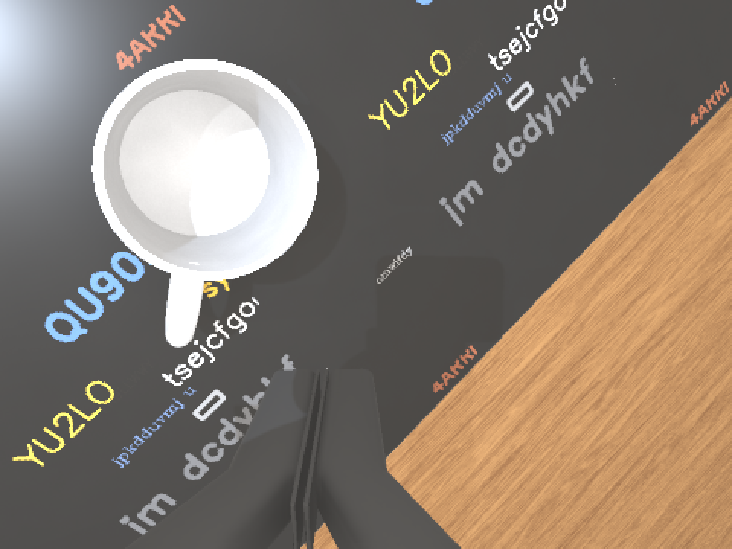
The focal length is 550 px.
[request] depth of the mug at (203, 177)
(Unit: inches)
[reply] around 10.3 inches
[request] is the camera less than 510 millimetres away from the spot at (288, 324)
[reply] yes
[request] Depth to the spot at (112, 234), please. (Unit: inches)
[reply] around 10.1 inches
